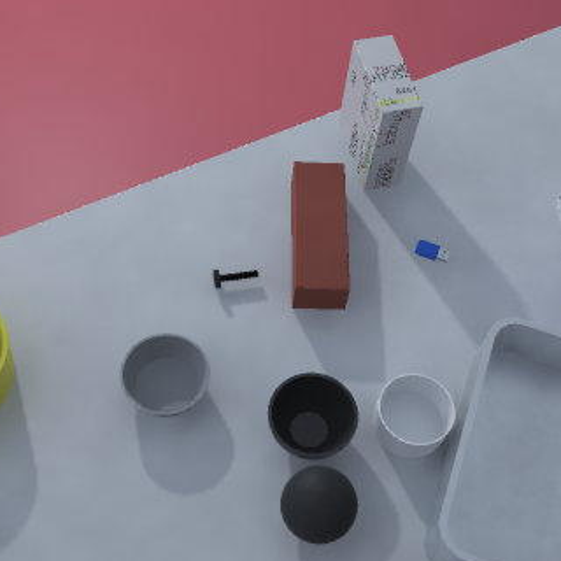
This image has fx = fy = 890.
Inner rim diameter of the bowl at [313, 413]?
0.075 m
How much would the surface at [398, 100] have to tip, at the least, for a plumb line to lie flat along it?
88°
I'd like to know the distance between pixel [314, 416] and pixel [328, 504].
0.120 m
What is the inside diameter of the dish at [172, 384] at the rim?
0.077 m
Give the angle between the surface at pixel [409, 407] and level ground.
0°
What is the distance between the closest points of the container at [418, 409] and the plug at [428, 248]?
0.151 m
